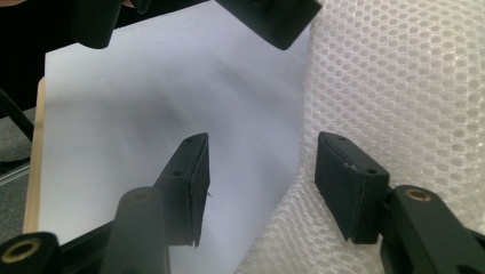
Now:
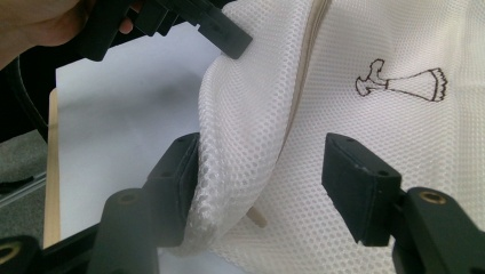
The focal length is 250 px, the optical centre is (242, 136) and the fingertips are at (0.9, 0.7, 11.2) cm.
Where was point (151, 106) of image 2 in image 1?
[161, 102]
